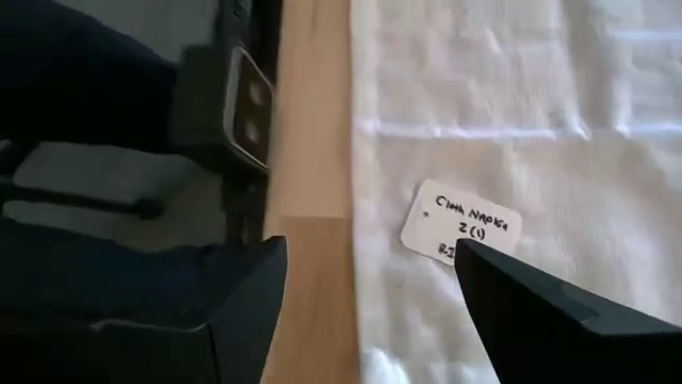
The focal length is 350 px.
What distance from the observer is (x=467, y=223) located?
0.539 feet

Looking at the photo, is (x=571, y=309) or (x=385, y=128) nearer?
(x=571, y=309)

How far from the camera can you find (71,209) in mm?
933

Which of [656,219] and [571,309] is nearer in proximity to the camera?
[571,309]

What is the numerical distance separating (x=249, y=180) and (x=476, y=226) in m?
0.114

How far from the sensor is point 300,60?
0.191 metres

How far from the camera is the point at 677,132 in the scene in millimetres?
163

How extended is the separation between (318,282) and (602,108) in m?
0.163

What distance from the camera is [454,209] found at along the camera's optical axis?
166mm

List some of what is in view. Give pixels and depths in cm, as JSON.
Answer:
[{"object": "handwritten paper label", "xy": [459, 228], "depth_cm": 16.4}]

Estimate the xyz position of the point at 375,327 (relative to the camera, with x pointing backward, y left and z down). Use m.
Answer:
(-0.160, -0.016, 0.062)

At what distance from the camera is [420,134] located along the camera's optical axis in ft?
0.576

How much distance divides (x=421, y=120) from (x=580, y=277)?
0.103m

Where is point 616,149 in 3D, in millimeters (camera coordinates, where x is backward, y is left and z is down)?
(-164, -133, -21)

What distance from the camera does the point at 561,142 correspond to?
0.167 meters

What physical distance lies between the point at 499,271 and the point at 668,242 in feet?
0.433

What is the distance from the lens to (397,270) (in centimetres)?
16.4

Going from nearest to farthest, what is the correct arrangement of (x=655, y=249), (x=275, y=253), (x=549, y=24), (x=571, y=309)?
(x=571, y=309)
(x=275, y=253)
(x=655, y=249)
(x=549, y=24)
